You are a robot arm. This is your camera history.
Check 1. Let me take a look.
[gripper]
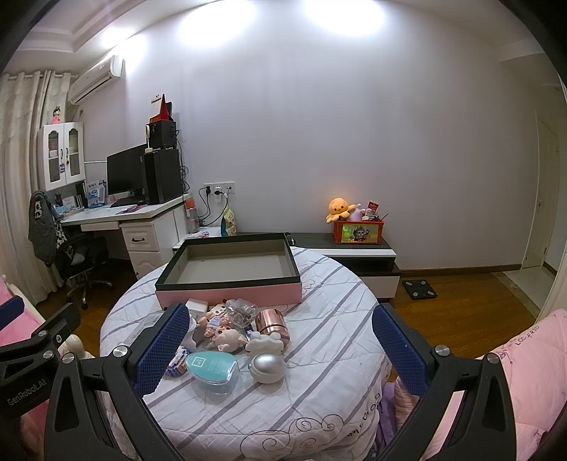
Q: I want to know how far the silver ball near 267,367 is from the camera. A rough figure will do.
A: It's about 24 cm away.
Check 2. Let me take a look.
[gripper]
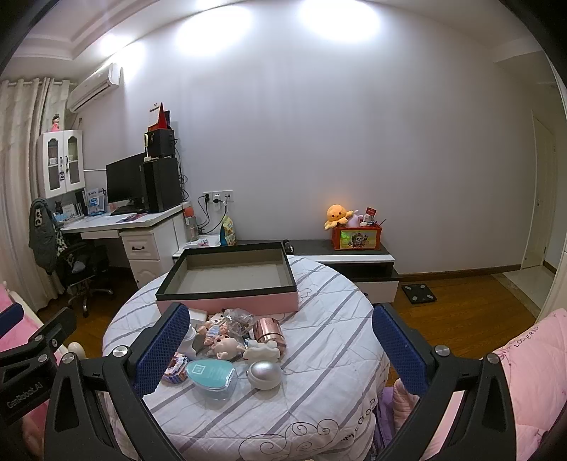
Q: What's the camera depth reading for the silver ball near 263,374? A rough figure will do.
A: I'd estimate 24 cm.
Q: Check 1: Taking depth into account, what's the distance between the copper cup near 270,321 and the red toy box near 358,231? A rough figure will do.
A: That's roughly 121 cm.
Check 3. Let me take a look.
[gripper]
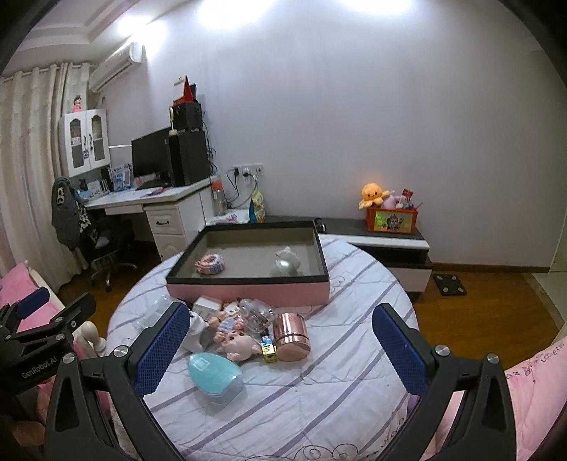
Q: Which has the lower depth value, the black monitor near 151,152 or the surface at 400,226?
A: The surface at 400,226 sits closer.
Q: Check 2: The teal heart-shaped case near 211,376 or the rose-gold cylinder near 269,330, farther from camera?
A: The rose-gold cylinder is more distant.
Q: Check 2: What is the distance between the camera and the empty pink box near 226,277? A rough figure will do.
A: I'd say 54 cm.
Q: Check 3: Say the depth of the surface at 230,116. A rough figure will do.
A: It's roughly 137 cm from the lens.
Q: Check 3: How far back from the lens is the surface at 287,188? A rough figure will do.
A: I'd say 152 cm.
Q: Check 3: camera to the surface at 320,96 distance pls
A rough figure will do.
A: Close to 118 cm.
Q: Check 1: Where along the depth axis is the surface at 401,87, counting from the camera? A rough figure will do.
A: The surface at 401,87 sits about 114 cm away.
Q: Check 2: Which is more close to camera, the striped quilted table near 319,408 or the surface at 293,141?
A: That would be the striped quilted table near 319,408.
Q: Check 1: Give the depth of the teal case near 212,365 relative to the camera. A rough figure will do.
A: Its depth is about 23 cm.
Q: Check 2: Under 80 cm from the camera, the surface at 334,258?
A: no
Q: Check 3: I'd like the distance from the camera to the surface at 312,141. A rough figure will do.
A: The camera is 134 cm from the surface at 312,141.
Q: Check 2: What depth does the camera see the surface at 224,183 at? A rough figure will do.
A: The depth is 156 cm.
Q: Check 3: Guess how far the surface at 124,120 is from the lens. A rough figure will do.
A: Its depth is about 155 cm.
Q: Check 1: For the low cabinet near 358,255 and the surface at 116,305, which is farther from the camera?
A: It would be the low cabinet near 358,255.
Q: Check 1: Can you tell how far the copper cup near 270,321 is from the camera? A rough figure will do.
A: Its depth is about 31 cm.
